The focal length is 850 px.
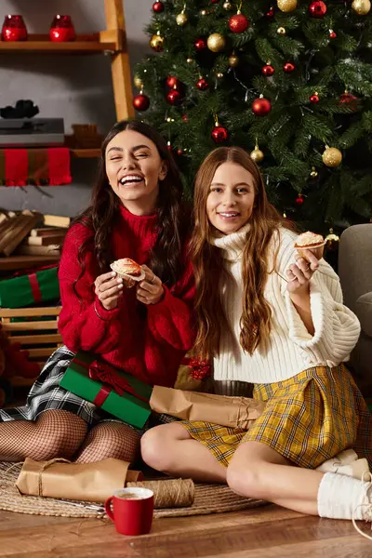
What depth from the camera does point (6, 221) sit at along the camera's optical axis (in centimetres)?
364

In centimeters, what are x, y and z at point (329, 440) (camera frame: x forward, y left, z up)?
(220, -37, -42)

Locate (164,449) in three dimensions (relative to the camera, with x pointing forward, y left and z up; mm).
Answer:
(2342, 61, -473)

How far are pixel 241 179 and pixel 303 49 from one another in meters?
1.10

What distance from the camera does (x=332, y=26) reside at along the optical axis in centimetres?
326

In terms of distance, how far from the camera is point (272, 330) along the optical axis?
241 centimetres

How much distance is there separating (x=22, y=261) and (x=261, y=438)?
161 centimetres

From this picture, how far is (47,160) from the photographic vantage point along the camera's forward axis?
3492 millimetres

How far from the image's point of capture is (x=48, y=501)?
7.27 feet

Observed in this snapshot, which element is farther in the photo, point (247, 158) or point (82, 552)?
point (247, 158)

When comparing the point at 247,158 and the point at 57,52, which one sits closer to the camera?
the point at 247,158

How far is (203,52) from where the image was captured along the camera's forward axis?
3504 millimetres

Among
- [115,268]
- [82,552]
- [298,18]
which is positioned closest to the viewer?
[82,552]

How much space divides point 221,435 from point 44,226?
1.75m

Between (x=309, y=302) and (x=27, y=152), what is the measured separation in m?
1.62

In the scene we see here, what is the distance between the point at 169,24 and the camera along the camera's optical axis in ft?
11.4

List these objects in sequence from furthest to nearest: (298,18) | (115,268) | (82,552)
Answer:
(298,18) → (115,268) → (82,552)

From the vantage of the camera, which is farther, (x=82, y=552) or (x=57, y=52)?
(x=57, y=52)

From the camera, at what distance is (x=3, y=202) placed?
3.98 meters

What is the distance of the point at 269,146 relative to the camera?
327cm

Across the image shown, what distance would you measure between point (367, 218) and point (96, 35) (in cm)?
143

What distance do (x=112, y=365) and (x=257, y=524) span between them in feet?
2.38

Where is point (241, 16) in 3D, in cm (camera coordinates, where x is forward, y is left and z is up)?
(319, -21, 99)
